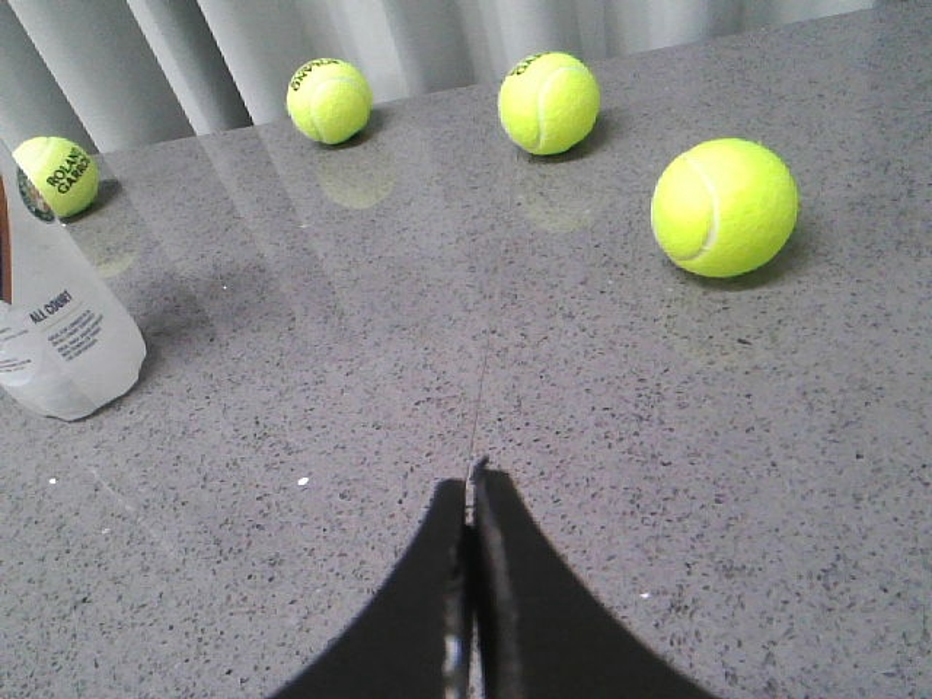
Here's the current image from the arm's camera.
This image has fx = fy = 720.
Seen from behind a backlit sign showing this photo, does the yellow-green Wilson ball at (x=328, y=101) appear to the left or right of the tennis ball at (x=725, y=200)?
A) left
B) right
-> B) right
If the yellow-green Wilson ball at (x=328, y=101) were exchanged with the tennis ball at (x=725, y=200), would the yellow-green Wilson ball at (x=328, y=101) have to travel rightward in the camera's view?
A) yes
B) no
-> A) yes
